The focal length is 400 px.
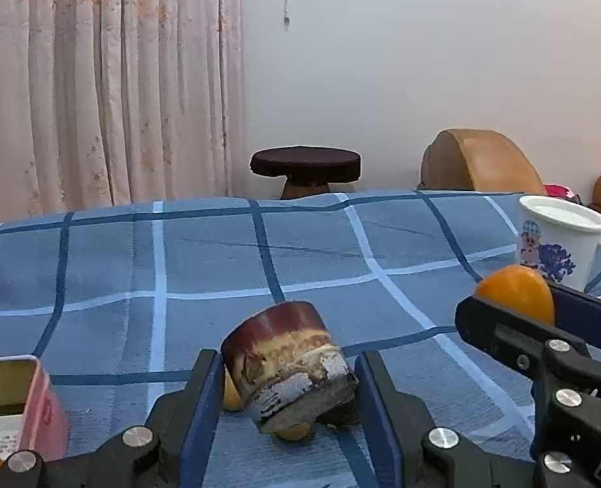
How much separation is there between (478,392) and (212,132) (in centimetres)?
219.5

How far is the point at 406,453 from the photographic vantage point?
0.072m

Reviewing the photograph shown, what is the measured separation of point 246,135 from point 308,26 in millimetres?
852

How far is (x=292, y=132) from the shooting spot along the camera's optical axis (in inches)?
101.68

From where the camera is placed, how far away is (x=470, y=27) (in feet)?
6.809

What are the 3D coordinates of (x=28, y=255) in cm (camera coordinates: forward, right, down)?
(34.3, -28.0, 1.0)

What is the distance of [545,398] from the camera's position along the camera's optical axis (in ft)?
0.267

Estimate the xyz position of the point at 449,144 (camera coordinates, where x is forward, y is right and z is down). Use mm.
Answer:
(1508, 606, -404)

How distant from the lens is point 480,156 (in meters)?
1.322

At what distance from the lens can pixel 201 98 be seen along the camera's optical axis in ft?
6.750

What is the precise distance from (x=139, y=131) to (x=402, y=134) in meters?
1.632

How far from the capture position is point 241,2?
90.49 inches

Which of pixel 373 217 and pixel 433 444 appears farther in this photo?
pixel 373 217

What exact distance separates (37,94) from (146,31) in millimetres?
672

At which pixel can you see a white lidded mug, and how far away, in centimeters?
(557, 246), 29.9 centimeters

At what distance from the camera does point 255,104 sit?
2543 millimetres

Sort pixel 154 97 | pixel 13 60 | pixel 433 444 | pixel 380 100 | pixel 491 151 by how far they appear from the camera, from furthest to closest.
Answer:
pixel 380 100, pixel 154 97, pixel 491 151, pixel 13 60, pixel 433 444

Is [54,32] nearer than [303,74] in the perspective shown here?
Yes
